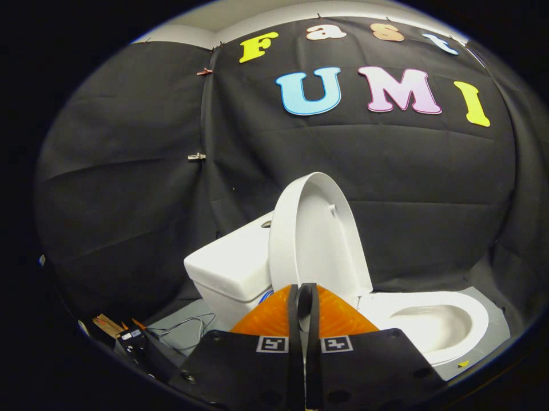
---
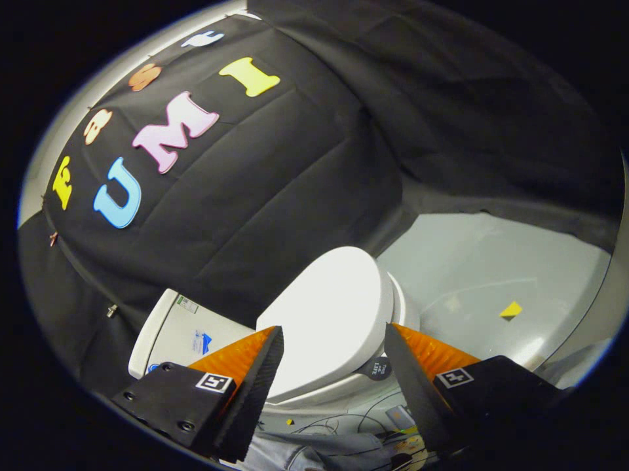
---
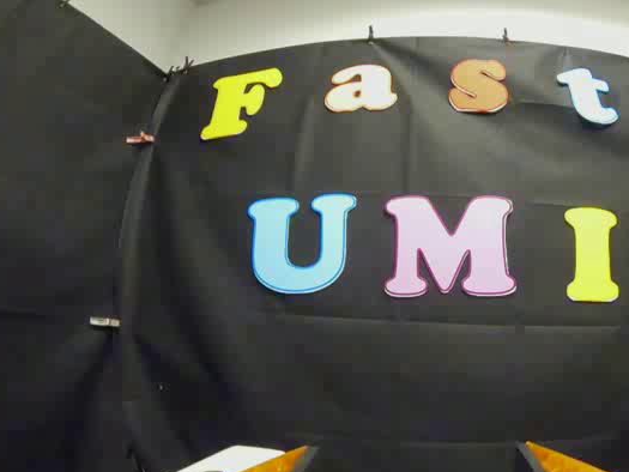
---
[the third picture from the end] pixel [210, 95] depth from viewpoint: 91.8 centimetres
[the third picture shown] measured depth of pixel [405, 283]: 98.3 centimetres
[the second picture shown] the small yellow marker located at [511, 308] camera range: 32.7 centimetres
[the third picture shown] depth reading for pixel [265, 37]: 163.8 centimetres
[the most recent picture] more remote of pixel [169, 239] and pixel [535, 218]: pixel [169, 239]
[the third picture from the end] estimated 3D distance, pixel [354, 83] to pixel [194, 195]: 102.0 centimetres
